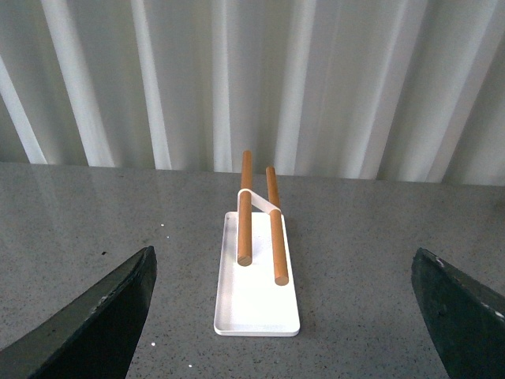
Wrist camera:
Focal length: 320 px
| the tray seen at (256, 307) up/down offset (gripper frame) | Down by 26.5 centimeters. |
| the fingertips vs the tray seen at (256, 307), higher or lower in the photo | Higher. |
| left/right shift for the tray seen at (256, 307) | Left by 0.3 centimeters. |
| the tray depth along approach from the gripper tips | 20.6 centimeters. |
